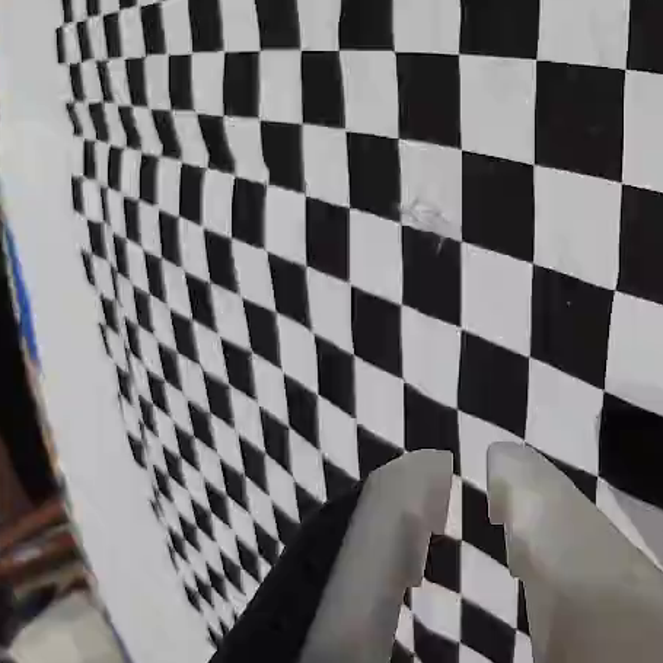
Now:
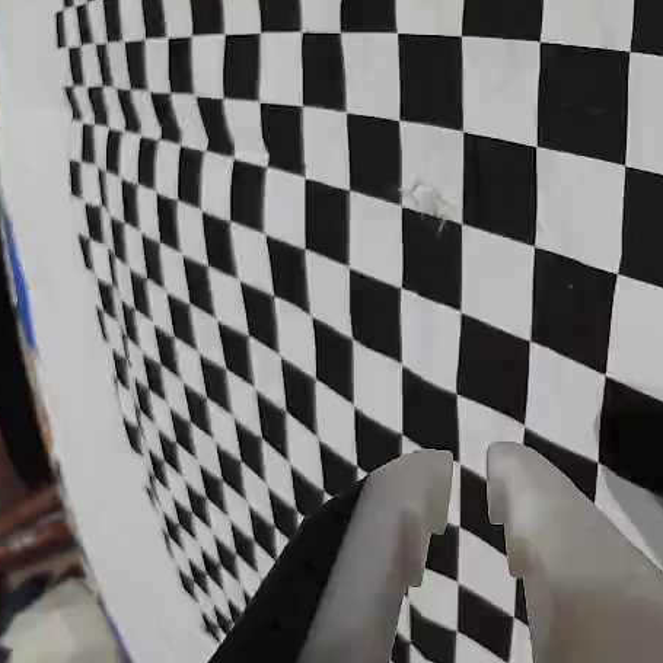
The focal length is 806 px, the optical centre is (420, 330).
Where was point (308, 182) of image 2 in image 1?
[308, 200]
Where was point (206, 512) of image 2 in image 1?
[210, 525]
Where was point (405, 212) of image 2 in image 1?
[405, 229]
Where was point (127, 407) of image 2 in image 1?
[131, 421]
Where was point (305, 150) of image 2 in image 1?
[305, 168]
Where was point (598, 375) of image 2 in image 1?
[596, 391]
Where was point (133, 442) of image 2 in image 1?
[137, 456]
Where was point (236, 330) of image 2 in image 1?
[239, 345]
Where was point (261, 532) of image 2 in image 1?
[265, 546]
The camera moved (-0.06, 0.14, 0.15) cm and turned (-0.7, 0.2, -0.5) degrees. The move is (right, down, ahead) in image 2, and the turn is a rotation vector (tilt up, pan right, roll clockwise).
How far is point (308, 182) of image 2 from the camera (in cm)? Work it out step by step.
Same point in image 1: (308, 200)
Lens distortion: small
Without the rotation = (308, 200) rotated by (0.7, -0.2, 0.5) degrees = (306, 189)
Shift in y = 189 - 182 = 7 px, too small to triangulate
Estimated depth ≈ 20.8 cm
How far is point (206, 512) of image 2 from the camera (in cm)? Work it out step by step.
Same point in image 1: (210, 525)
Lens distortion: too large to triangulate
Estimated depth ≈ 35.0 cm
